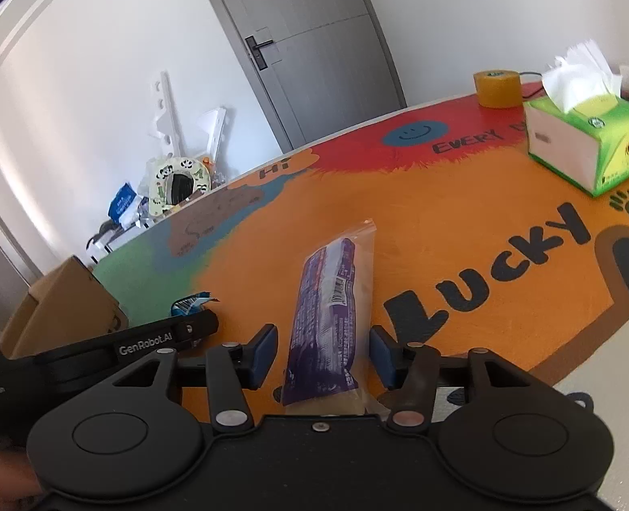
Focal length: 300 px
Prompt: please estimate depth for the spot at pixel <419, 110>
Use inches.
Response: Roughly 17.2 inches from the viewpoint.

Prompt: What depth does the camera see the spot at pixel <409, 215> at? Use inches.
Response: Looks like 9.5 inches.

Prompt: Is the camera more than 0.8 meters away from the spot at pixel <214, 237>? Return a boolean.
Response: false

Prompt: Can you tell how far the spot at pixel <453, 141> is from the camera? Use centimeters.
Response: I'd say 31.5 centimeters.

